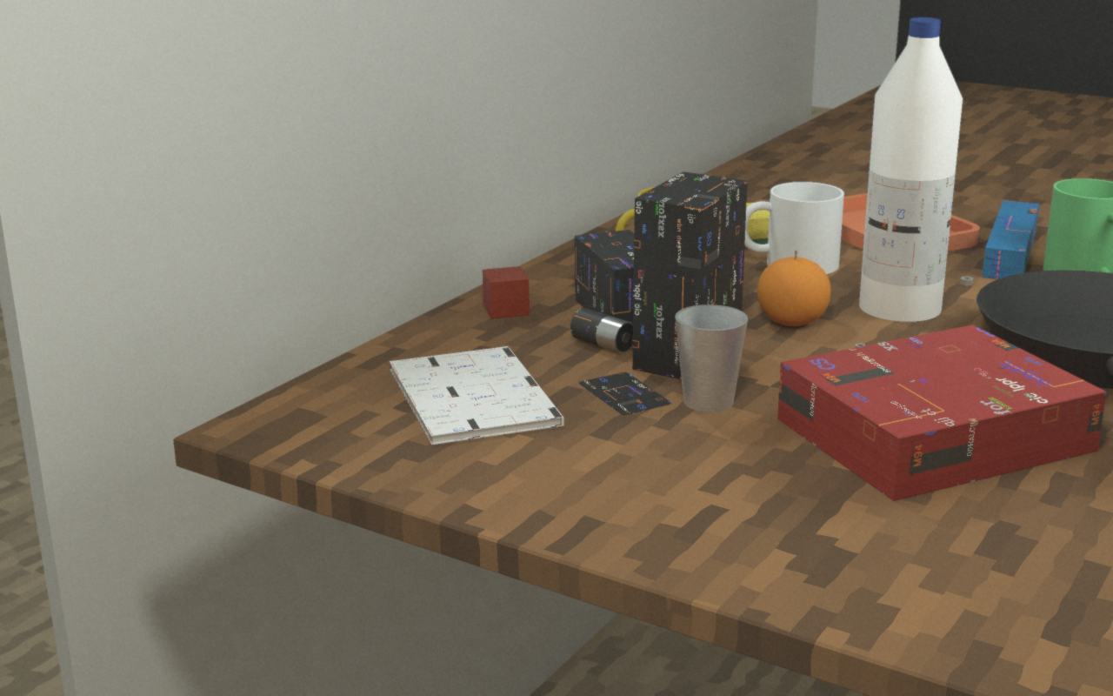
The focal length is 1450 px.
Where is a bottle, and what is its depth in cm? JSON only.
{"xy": [911, 182], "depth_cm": 149.0}
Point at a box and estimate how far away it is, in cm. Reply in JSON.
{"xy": [1010, 239], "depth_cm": 168.5}
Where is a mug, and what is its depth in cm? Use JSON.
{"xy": [802, 224], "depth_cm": 166.3}
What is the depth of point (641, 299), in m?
1.398
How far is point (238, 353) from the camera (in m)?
1.611
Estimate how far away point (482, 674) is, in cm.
221.2
